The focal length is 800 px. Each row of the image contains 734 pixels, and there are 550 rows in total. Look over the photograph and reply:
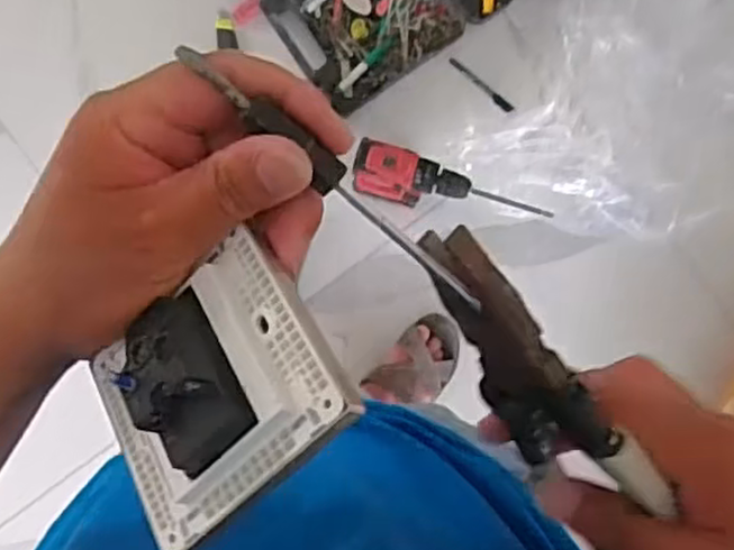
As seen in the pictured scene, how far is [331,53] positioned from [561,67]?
381 mm

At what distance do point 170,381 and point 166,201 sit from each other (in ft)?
0.188

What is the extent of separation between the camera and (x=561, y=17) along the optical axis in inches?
52.91

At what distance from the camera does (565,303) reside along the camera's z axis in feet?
4.388

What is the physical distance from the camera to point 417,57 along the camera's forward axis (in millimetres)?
1365

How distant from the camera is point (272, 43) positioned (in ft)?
4.390

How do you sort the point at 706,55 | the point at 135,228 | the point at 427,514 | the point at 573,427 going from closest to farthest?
the point at 135,228 → the point at 573,427 → the point at 427,514 → the point at 706,55

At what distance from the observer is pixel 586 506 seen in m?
0.303

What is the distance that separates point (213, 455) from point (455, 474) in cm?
17.8

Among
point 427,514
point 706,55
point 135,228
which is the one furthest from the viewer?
point 706,55

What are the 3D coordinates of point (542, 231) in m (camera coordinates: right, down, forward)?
(0.283, -0.068, 1.329)

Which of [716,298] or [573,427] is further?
[716,298]

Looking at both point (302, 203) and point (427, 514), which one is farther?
point (427, 514)

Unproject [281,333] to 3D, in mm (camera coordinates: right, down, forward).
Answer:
(-27, 19, 248)

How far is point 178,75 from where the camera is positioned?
0.831 ft

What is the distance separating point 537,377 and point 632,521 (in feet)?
0.216

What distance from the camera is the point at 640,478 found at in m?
0.286

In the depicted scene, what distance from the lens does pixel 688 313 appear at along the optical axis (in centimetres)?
131.1

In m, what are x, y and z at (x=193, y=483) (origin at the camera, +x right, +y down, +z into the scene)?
(-0.055, 0.066, 0.245)

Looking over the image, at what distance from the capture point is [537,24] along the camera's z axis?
1348mm

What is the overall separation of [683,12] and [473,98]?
379 millimetres

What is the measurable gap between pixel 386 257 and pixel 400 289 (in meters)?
0.064
